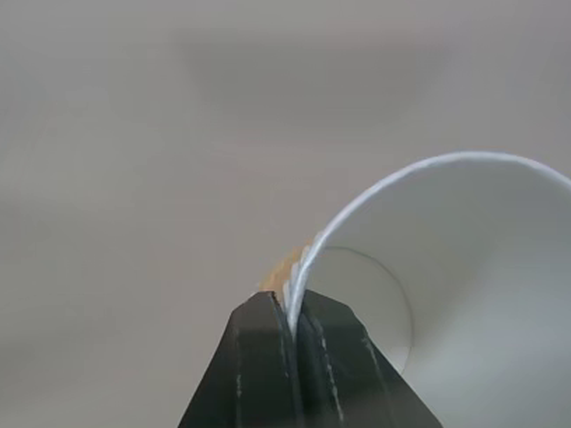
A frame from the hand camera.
### Pixel (150, 55) is how far from the camera? I need it in meters. Digits only.
0.225

### Is pixel (76, 185) more in the foreground than pixel (424, 84)?
Yes.

### Which of these is closer to the viewer: pixel (512, 322) or pixel (421, 74)?
pixel (512, 322)

